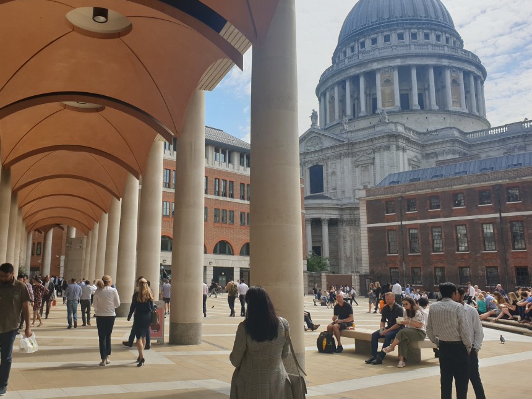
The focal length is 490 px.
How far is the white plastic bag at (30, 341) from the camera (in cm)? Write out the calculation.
Endpoints: (32, 333), (32, 353)
Physical span ≈ 28.3 cm
Span in the image = 353 - 333 = 20 px
Depth = focal length × physical span / span in the image = 490 × 28.3 / 20 = 693.4 cm
